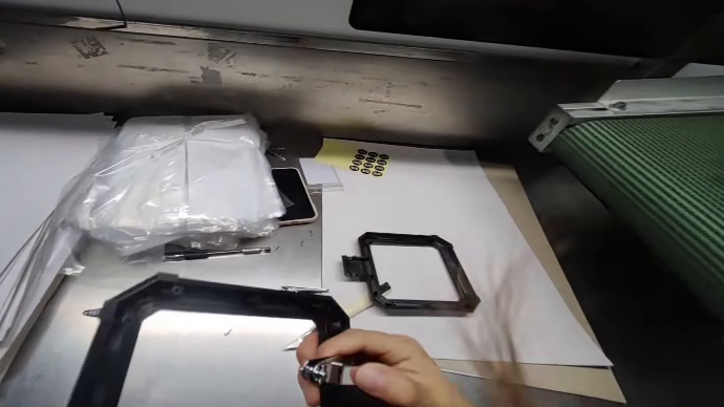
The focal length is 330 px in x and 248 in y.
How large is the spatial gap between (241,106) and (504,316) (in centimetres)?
57.4

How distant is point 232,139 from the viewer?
0.492m

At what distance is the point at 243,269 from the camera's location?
1.402ft

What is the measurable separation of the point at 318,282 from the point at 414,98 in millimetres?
444

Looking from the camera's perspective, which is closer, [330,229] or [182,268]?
[182,268]

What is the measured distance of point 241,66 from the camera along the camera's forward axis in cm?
48.8

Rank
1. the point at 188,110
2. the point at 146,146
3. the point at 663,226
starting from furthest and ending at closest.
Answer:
1. the point at 188,110
2. the point at 146,146
3. the point at 663,226

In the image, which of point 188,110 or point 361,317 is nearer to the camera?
point 361,317

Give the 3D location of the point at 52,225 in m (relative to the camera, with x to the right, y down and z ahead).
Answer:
(-0.395, 0.040, 0.362)

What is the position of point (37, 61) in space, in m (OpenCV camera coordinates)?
(-0.509, -0.298, 0.413)

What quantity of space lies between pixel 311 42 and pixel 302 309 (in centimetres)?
48.5

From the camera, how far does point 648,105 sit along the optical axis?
493 mm

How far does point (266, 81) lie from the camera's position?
51.9cm

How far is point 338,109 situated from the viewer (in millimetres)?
599

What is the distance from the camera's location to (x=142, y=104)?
1.756 feet

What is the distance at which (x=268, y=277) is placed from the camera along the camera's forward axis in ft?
1.400

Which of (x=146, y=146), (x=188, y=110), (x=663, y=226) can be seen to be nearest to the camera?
(x=663, y=226)

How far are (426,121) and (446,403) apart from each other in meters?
0.576

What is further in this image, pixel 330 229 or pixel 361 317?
pixel 330 229

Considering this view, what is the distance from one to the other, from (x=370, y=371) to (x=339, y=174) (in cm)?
46.5

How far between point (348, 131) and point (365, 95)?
0.103m

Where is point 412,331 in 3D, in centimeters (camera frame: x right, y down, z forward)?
(5.2, 19.2, 41.4)

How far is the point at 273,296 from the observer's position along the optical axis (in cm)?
18.5
